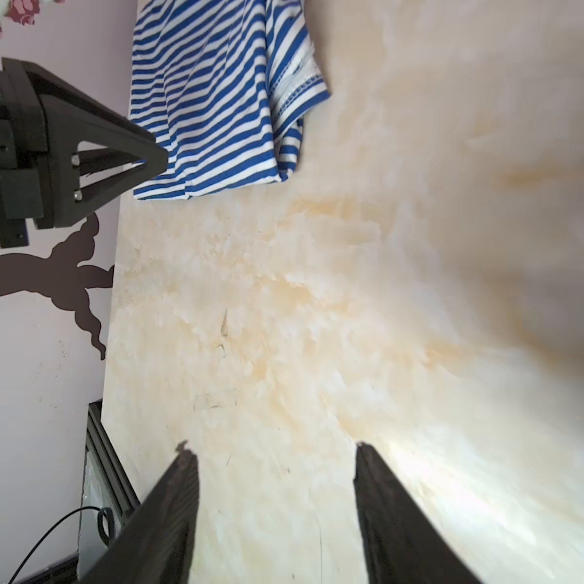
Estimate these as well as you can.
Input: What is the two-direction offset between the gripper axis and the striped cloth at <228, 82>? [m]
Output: The gripper should go 0.032 m to the left and 0.100 m up.
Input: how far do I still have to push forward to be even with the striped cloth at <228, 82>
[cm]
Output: Estimated 21.4 cm.
